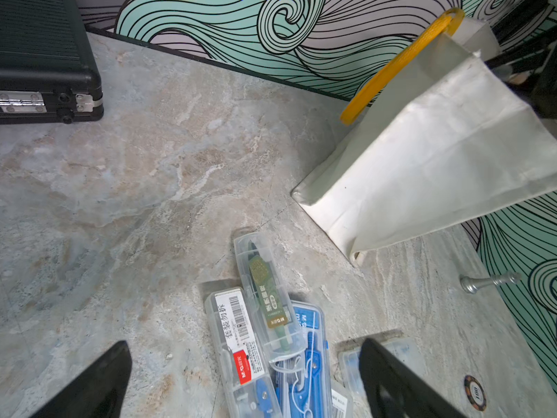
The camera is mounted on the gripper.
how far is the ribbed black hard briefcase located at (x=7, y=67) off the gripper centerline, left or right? left: 20.9 centimetres
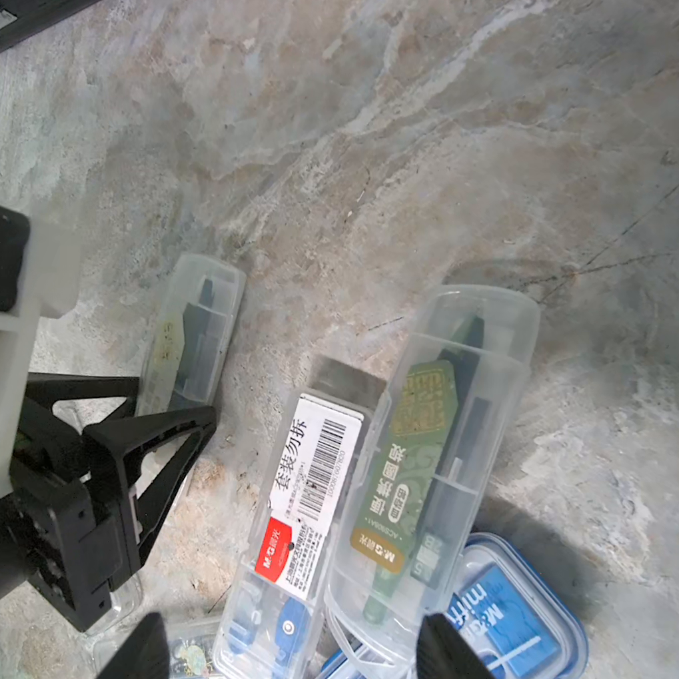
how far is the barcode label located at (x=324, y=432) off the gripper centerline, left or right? right: 1.7 centimetres
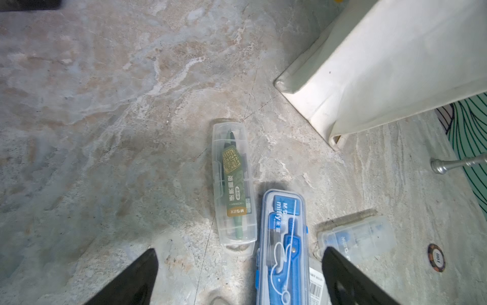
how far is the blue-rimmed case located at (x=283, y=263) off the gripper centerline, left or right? right: 4.4 centimetres
